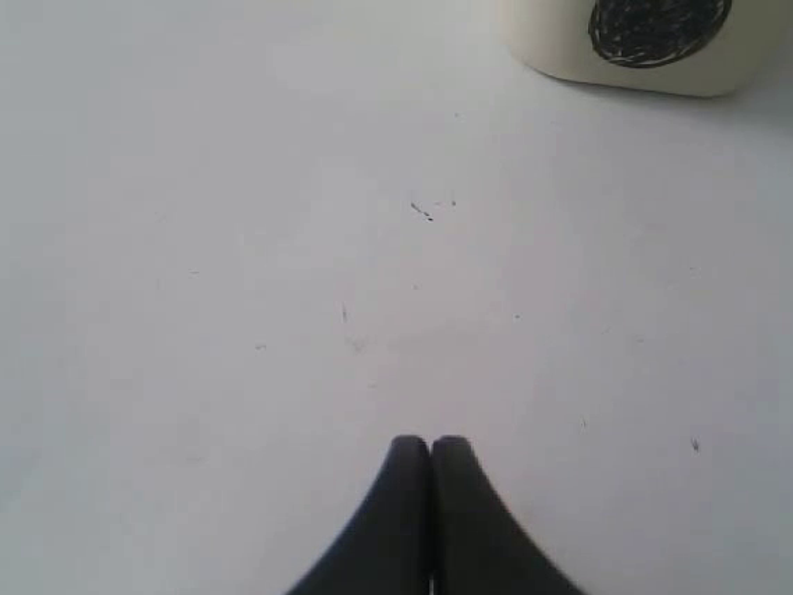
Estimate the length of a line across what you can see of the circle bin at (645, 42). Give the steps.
True span ≈ 14.1 cm
Edge pixels: (510, 48), (774, 48)
Span in pixels = 774 − 510 = 264 px
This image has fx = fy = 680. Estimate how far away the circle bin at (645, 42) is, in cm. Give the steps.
Depth = focal length × true span / span in pixels = 680 × 14.1 / 264 = 36.3 cm
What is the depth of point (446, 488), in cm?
9.6
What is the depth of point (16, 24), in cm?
36.8
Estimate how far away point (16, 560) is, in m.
0.21
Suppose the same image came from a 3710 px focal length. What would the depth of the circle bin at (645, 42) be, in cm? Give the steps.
Depth = focal length × true span / span in pixels = 3710 × 14.1 / 264 = 198.1 cm
